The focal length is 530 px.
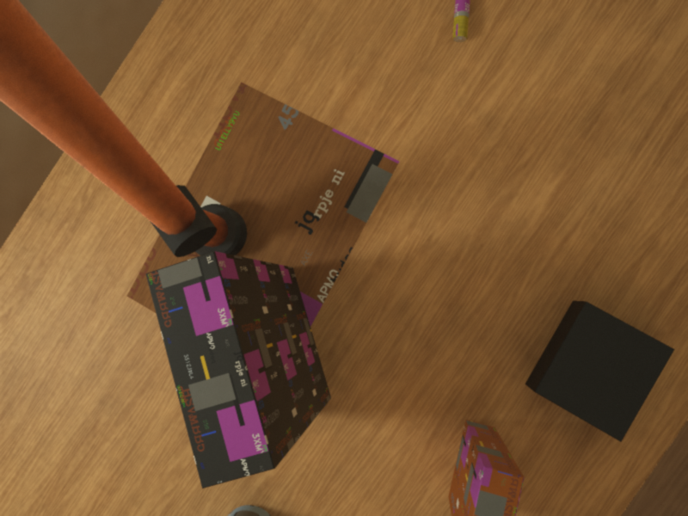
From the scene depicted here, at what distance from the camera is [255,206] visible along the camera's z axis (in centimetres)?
70.5

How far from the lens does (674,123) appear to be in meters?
0.642

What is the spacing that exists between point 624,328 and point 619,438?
119 mm

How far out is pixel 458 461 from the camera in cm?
62.9

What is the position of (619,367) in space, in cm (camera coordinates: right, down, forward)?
(30.2, 12.0, 58.3)

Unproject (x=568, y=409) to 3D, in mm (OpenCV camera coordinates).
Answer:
(247, 168, 587)

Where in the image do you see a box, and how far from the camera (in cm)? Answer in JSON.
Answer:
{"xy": [598, 368], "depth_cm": 58.6}

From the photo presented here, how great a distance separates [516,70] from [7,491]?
87.8cm

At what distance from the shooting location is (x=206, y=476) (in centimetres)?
41.0

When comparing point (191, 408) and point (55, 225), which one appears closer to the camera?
point (191, 408)

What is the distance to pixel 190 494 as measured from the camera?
0.692 m

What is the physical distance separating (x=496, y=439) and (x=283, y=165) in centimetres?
42.3

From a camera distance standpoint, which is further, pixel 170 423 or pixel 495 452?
pixel 170 423

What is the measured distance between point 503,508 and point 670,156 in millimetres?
459

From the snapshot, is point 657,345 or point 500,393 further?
point 500,393

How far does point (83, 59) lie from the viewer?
0.984 metres

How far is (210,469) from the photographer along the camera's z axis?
0.410 meters

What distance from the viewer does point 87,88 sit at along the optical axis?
31.0 cm

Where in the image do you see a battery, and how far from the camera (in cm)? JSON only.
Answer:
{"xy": [461, 21], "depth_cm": 66.6}
